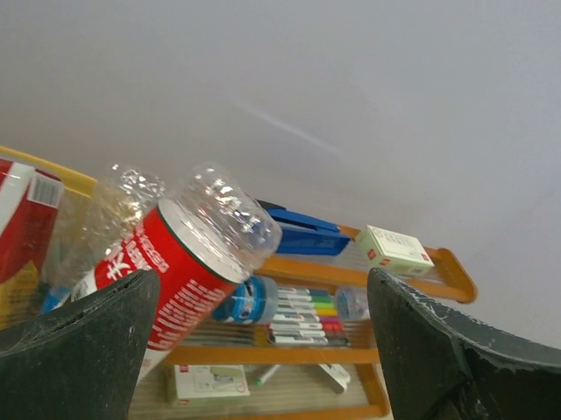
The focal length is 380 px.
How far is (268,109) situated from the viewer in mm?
429

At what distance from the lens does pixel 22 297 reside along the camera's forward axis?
0.231 metres

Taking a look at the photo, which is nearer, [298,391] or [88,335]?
[88,335]

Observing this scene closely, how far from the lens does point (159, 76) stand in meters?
0.369

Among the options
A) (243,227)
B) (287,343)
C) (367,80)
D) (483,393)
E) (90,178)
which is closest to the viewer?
(483,393)

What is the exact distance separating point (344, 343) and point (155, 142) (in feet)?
1.288

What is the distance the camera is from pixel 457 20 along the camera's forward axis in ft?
1.337

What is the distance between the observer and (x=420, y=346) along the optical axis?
0.093m

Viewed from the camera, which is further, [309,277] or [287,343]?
[287,343]

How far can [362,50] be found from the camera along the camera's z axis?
0.404 meters

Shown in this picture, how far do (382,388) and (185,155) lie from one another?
1.912 feet

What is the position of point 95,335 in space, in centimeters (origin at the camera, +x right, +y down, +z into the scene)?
(-4.8, 3.2, 9.6)

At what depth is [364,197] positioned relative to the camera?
594mm

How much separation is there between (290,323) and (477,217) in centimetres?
46.2

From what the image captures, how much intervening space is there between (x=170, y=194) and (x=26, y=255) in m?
0.110

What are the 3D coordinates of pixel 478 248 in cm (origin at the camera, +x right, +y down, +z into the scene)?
(45.5, 9.0, 86.4)

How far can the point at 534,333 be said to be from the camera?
773 mm

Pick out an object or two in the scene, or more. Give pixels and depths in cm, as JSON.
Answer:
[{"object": "red label", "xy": [175, 254], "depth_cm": 17.9}]
